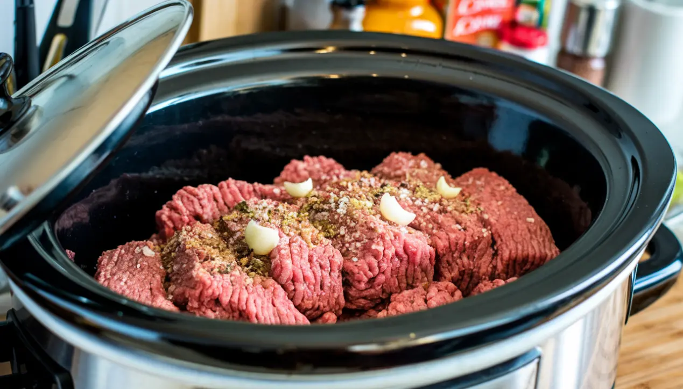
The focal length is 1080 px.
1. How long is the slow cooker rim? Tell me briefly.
I'd guess 320 millimetres.
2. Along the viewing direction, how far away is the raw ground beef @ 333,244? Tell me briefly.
623 millimetres or so.
